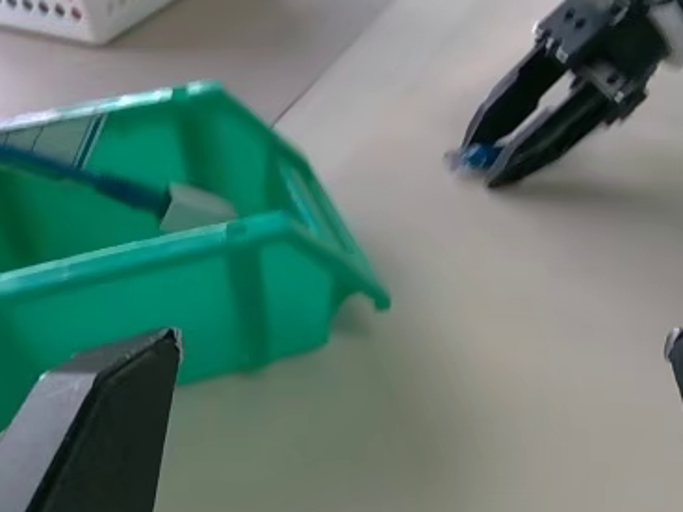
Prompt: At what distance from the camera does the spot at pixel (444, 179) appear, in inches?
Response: around 15.8 inches

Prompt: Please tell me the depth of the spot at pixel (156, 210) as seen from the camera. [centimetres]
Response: around 31.5 centimetres

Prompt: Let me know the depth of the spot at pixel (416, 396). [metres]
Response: around 0.293 metres

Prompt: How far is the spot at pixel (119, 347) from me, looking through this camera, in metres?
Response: around 0.093 metres

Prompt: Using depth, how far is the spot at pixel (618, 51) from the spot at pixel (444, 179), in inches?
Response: around 4.2 inches

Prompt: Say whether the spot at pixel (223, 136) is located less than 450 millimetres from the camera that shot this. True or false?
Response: true

